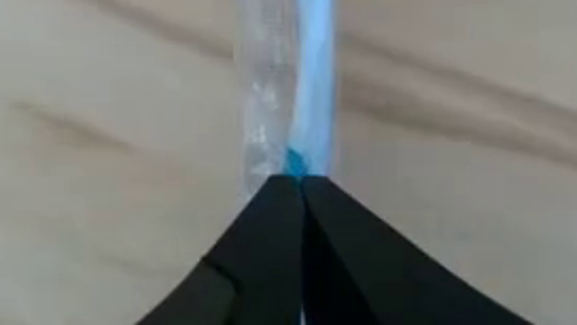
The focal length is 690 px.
**Does the camera see the point at (285, 275) from a shorter distance than the point at (251, 170)? Write 1 for yes and 0 for no.**
1

**How much distance separates the camera from the point at (531, 253), in millimeters?**
Somewhere near 142 millimetres.

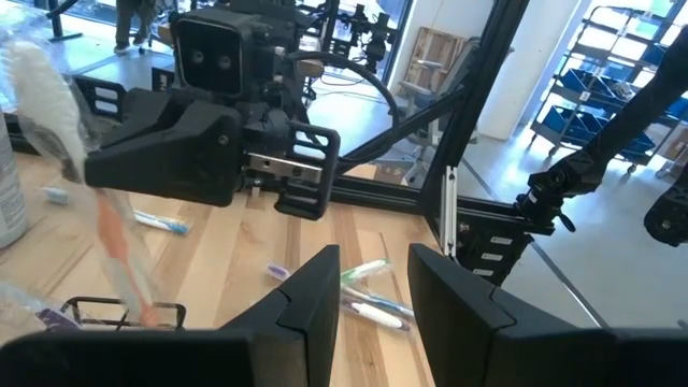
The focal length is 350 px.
**Does the camera see the point at (636, 26) from a shorter distance than the point at (574, 157)? Write 1 for yes and 0 for no.**
0

**How much distance separates the camera from the point at (605, 26), in millimeters?**
Somewhere near 3591 millimetres.

